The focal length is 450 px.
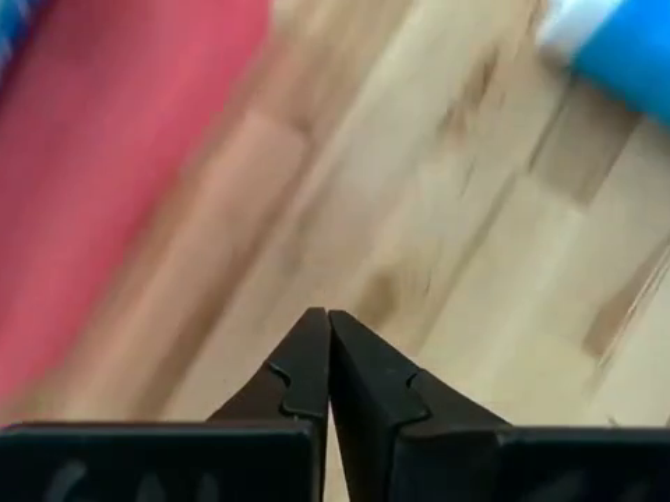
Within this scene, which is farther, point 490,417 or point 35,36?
point 35,36

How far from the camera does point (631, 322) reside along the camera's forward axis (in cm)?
24.3

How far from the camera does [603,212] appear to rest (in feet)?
0.80

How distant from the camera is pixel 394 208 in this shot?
0.24m

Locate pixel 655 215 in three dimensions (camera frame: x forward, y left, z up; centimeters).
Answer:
(24.6, -16.3, 1.8)

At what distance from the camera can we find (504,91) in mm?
244

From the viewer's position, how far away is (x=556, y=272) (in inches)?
9.52

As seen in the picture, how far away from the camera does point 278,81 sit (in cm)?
23.8

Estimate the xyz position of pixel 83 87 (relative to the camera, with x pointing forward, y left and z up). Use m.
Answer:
(0.231, 0.136, 0.088)

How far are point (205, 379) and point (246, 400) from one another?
18.2 cm

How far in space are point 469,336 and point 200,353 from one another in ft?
0.46

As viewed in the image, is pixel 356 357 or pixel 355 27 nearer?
pixel 356 357

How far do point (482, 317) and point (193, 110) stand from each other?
0.608 feet

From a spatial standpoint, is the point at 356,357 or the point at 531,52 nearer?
the point at 356,357

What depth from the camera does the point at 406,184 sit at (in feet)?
0.79

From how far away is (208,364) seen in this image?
231 mm

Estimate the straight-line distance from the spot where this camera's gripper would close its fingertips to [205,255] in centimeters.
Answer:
14.1

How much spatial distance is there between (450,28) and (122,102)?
7.02 inches

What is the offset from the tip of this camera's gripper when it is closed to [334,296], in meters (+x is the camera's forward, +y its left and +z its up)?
(0.126, 0.001, -0.004)

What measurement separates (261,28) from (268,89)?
0.110ft

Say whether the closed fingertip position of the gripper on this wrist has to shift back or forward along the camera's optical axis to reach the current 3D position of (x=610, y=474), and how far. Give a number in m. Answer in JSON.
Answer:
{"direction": "back", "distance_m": 0.072}

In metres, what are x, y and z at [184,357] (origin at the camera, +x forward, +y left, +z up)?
(0.230, 0.079, -0.056)

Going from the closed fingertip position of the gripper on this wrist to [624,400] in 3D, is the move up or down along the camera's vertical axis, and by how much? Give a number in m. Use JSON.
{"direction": "down", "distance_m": 0.056}

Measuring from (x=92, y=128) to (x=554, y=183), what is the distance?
0.24m

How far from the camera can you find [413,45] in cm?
24.3
